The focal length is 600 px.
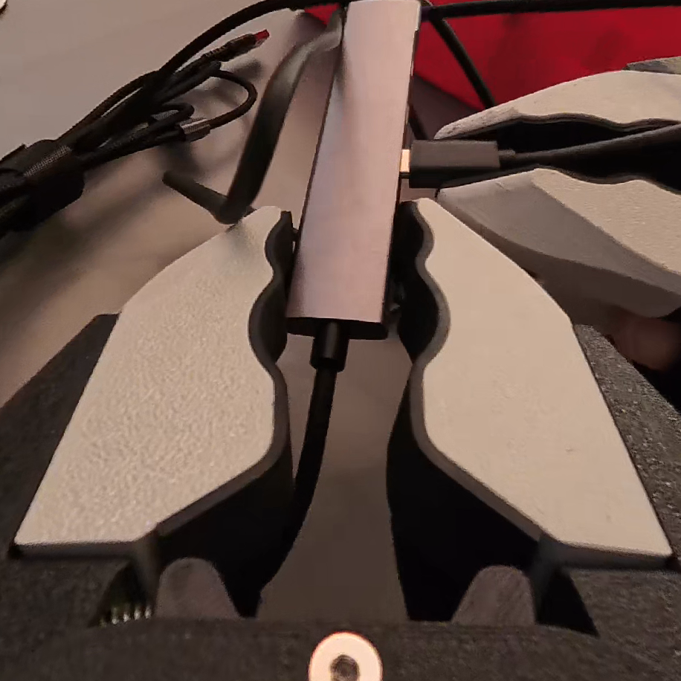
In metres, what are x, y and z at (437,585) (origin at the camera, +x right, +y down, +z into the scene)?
(0.027, 0.065, 0.177)

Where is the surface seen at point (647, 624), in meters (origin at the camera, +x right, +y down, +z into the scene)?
(0.029, 0.026, 0.061)

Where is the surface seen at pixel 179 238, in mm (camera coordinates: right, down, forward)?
(-62, -41, 229)

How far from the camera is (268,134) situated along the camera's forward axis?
0.109m

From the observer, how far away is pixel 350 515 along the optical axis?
184 mm

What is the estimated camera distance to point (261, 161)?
0.110m

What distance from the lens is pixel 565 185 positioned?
12.3cm

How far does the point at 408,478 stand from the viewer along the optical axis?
8.1cm

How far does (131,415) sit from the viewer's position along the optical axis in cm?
7.9

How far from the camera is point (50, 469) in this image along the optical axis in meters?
0.073

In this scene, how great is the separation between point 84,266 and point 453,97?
220 mm

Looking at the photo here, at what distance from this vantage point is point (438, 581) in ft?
0.582

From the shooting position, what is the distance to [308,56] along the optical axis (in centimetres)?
12.2
